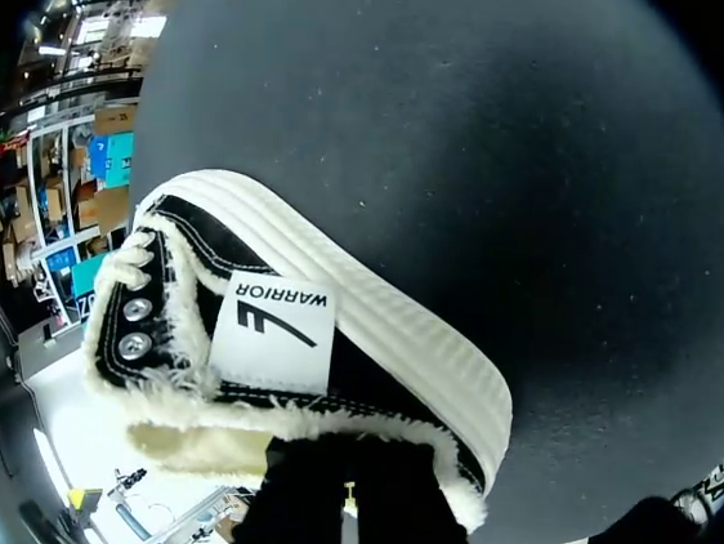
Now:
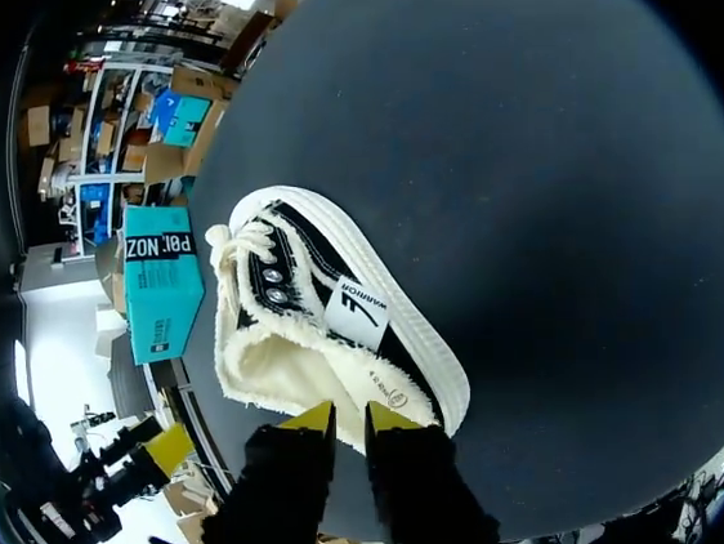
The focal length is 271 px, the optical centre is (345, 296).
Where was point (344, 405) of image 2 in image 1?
hidden
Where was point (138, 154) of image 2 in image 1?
[90, 207]
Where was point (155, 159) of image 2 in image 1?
[105, 206]
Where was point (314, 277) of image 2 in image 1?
[202, 287]
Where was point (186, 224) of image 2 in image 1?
hidden
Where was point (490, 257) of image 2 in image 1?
[487, 154]
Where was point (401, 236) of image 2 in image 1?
[328, 175]
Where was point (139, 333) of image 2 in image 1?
hidden
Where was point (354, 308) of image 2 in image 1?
[264, 324]
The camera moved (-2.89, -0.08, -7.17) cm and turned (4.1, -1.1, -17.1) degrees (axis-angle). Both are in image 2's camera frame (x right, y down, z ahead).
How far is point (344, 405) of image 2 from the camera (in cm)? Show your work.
Same point in image 1: hidden, so can't triangulate
Depth: about 16.8 cm
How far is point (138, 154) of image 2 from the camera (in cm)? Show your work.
Same point in image 1: (90, 207)
Lens distortion: too large to triangulate
Depth: about 174.9 cm
